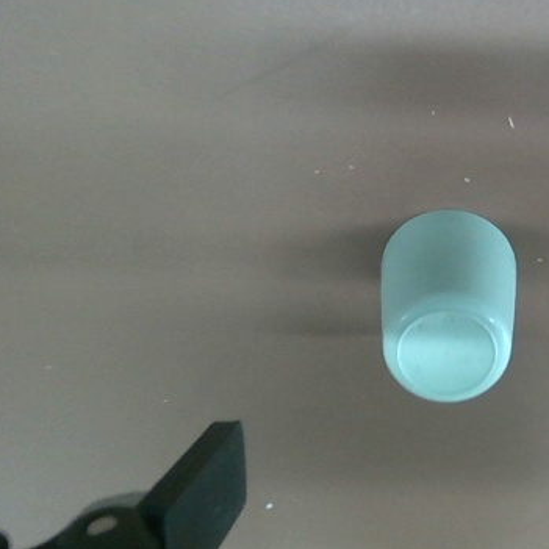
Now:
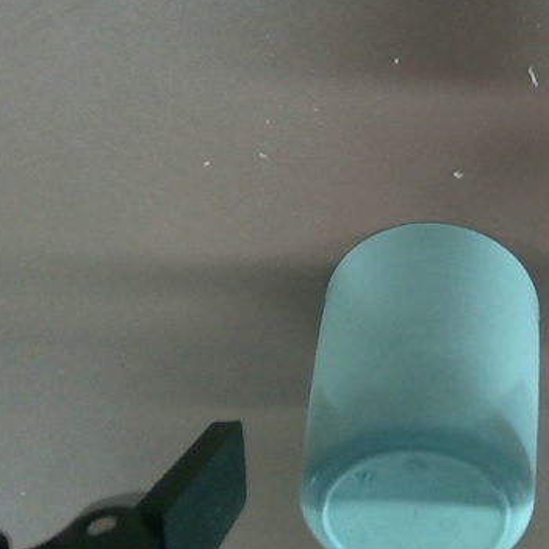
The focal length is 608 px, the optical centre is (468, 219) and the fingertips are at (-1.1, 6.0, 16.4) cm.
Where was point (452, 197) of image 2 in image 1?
[463, 194]
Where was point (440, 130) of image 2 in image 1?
[458, 153]
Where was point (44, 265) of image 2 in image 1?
[210, 234]
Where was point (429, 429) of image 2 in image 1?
[456, 299]
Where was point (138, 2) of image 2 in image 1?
[290, 77]
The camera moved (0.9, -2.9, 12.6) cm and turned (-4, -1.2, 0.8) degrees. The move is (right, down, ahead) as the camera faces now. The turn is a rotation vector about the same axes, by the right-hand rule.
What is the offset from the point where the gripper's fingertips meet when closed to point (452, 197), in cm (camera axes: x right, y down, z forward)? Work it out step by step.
Match in image 1: (463, 194)
Lens distortion: small
Corrected for the turn = (463, 194) rotated by (4, 1.2, -0.8) degrees = (475, 151)
Disparity in y = 151 - 197 = -46 px
Pixels from centre = 151 - 219 = -68 px
Depth = (focal length × move down - pixels from centre × move ahead) / disparity = (608 × (-2.9) - (-68) × 12.6) / (-46) = (-1763.2 - (-856.8)) / (-46) = -906.4 / (-46) = 19.7 cm
Right of the camera = (x - centre x) × depth / focal length = (452 - 468) × 19.7 / 608 = -0.5 cm
Down from the camera = (y - centre y) × depth / focal length = (197 - 219) × 19.7 / 608 = -0.7 cm
From the fingertips = (right, down, depth) - fingertips = (-0.5, -0.7, 19.7) - (-1.1, 6.0, 16.4) = (0.6, -6.7, 3.3) cm
If I closed now, would that point be between the fingertips? no
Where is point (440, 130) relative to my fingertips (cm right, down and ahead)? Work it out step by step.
Match in image 1: (458, 153)
Lens distortion: small
Corrected for the turn = (458, 153) rotated by (4, 1.2, -0.8) degrees = (469, 110)
Disparity in x = 469 - 440 = 29 px
Pixels from centre = 469 - 468 = 1 px
Depth = (focal length × move right - pixels from centre × move ahead) / disparity = (608 × 0.9 - 1 × 12.6) / 29 = (547.2 - 12.6) / 29 = 534.6 / 29 = 18.4 cm
Right of the camera = (x - centre x) × depth / focal length = (440 - 468) × 18.4 / 608 = -0.8 cm
Down from the camera = (y - centre y) × depth / focal length = (130 - 219) × 18.4 / 608 = -2.7 cm
From the fingertips = (right, down, depth) - fingertips = (-0.8, -2.7, 18.4) - (-1.1, 6.0, 16.4) = (0.3, -8.7, 2.0) cm
If I closed now, would that point be between the fingertips? no
